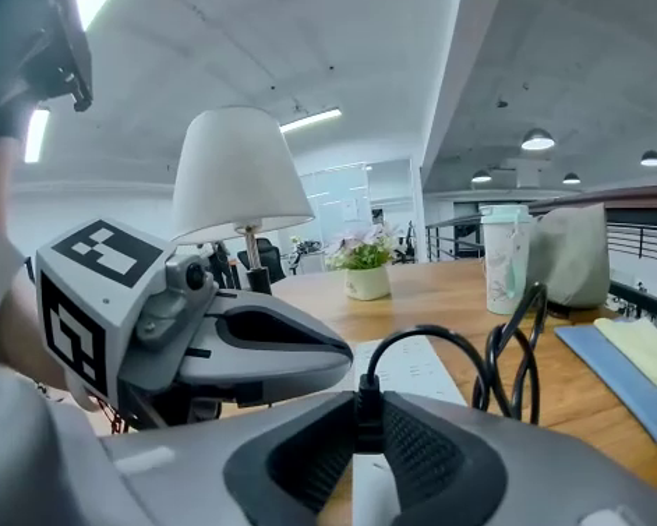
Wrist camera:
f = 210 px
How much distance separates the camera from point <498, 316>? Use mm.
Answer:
280 mm
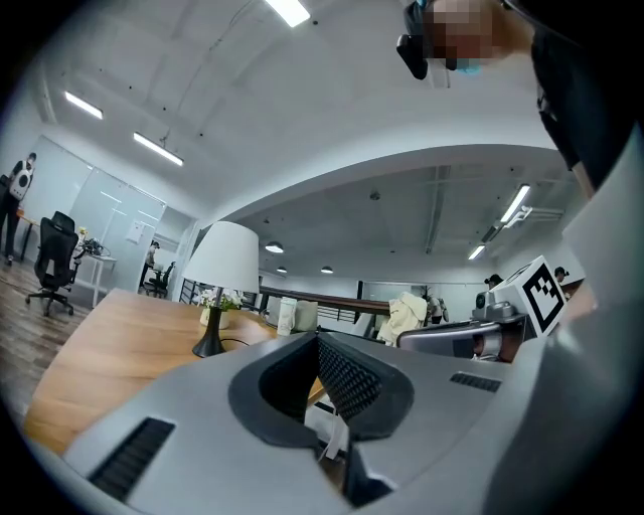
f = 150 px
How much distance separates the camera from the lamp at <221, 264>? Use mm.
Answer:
309 mm
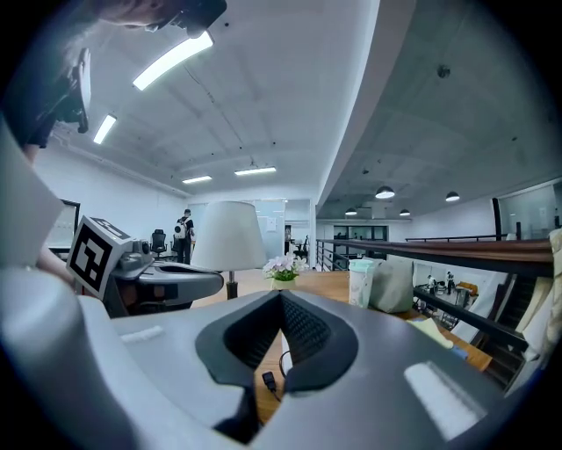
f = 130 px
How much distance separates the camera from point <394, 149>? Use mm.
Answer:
2549 mm
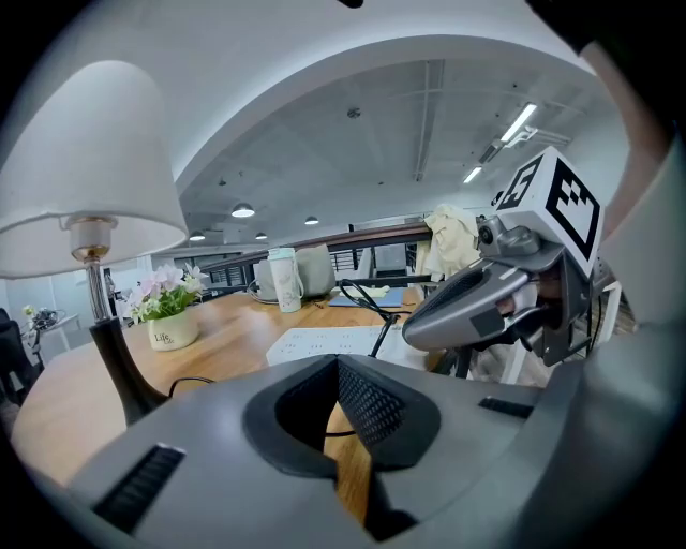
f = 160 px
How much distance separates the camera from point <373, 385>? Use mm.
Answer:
69 mm
